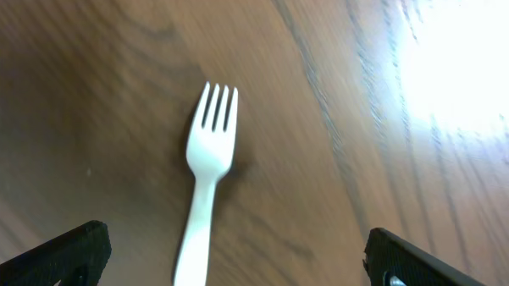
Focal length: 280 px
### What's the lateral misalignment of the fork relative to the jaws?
1.3 cm left, roughly.

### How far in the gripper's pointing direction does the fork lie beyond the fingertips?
7.3 cm.

